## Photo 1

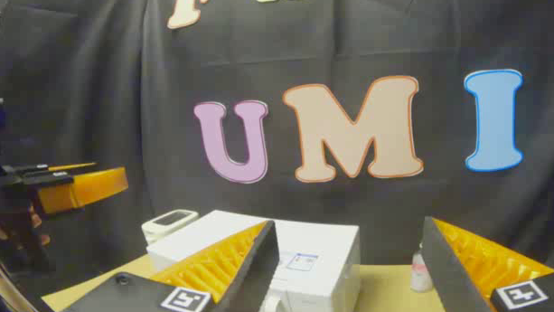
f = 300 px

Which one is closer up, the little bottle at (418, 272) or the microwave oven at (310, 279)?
The microwave oven

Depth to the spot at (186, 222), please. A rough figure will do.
94 cm

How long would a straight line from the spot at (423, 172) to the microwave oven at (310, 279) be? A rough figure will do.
43 cm

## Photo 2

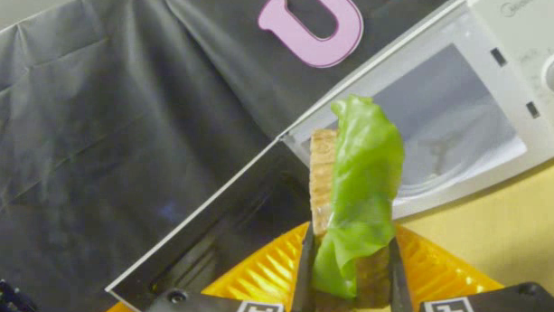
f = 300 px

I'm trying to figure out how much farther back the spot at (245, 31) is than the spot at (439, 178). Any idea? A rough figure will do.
48 cm

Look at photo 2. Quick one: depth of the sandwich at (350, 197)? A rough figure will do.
11 cm

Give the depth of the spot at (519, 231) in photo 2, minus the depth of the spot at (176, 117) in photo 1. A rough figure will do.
-80 cm

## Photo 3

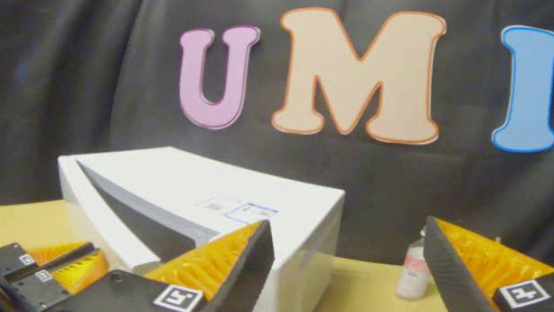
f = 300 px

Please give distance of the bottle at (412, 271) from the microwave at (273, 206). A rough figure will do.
29 cm

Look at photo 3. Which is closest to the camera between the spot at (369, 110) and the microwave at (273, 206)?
The microwave at (273, 206)

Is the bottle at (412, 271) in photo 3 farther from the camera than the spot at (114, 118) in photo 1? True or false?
False

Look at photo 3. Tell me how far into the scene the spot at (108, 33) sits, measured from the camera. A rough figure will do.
84 cm

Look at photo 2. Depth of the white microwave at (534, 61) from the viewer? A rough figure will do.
18 cm

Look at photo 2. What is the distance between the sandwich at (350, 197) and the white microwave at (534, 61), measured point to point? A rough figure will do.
24 cm

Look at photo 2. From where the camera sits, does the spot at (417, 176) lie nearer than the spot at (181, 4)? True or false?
True

